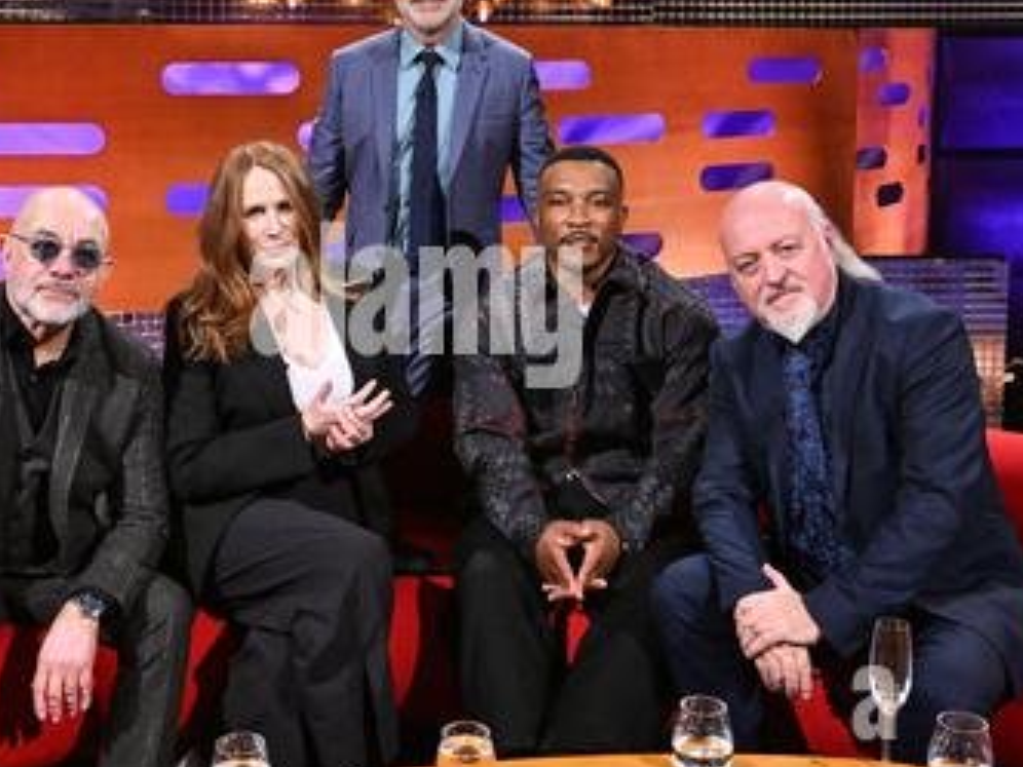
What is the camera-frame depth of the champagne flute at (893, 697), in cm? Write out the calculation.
Opposite edges: (889, 617), (889, 760)
Actual span across the line of sight ≈ 21.1 cm
Apparent span = 760 - 617 = 143 px
Focal length ≈ 1570 px
Distance from the camera = focal length × actual span / apparent span = 1570 × 21.1 / 143 = 231.7 cm
